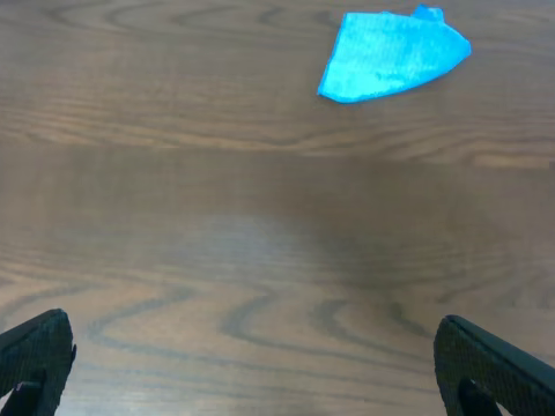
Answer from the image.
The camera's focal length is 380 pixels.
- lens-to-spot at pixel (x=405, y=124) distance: 51.3 centimetres
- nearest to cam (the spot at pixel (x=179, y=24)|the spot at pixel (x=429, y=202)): the spot at pixel (x=429, y=202)
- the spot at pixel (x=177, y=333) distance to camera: 36.8 centimetres
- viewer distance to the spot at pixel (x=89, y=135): 46.1 centimetres
